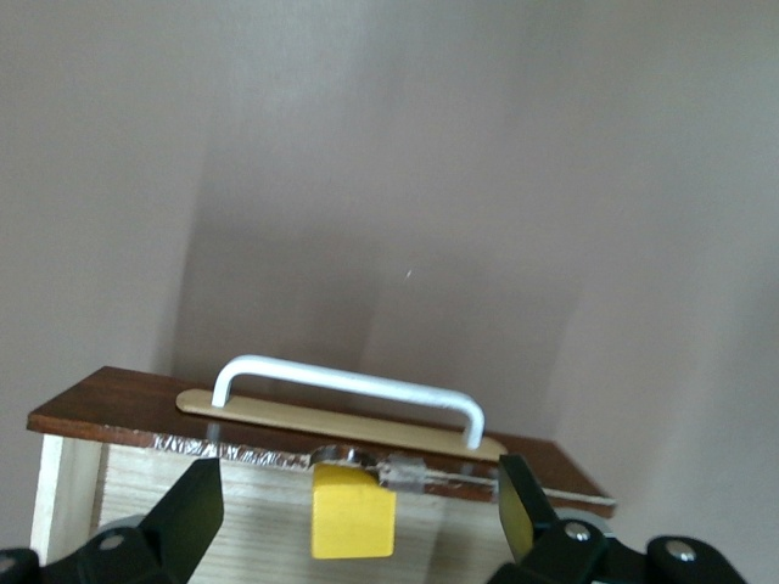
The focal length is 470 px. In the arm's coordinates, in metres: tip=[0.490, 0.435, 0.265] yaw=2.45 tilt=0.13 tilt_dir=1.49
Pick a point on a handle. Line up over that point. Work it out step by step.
Handle: pixel (272, 368)
Spot straight below the gripper: (354, 295)
Offset right in the image ≈ -0.050 m
Offset up in the image ≈ -0.009 m
Image right, in the arm's axes = (cos(yaw), sin(yaw)) = (cos(2.45), sin(2.45)) = (-0.770, 0.638)
Image up, in the arm's axes = (-sin(yaw), cos(yaw)) = (-0.638, -0.770)
Move = offset right × image right + offset up × image up = -0.050 × (-0.770, 0.638) + (-0.009) × (-0.638, -0.770) = (0.044, -0.025) m
Target = tip + move = (0.490, 0.435) + (0.044, -0.025) = (0.534, 0.410) m
Distance to move = √(0.044² + (-0.025)²) = 0.051 m
Already lined up (within 0.02 m)? 0.051 ≥ 0.02, so no
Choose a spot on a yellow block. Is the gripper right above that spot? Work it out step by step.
Yellow block: pixel (353, 511)
Spot straight below the gripper: (354, 295)
Offset right in the image ≈ -0.005 m
Offset up in the image ≈ -0.088 m
Image right, in the arm's axes = (cos(yaw), sin(yaw)) = (cos(2.45), sin(2.45)) = (-0.770, 0.638)
Image up, in the arm's axes = (-sin(yaw), cos(yaw)) = (-0.638, -0.770)
Move = offset right × image right + offset up × image up = -0.005 × (-0.770, 0.638) + (-0.088) × (-0.638, -0.770) = (0.060, 0.065) m
Target = tip + move = (0.490, 0.435) + (0.060, 0.065) = (0.550, 0.500) m
Distance to move = √(0.060² + 0.065²) = 0.088 m
Lined up (within 0.02 m)? 0.088 ≥ 0.02, so no
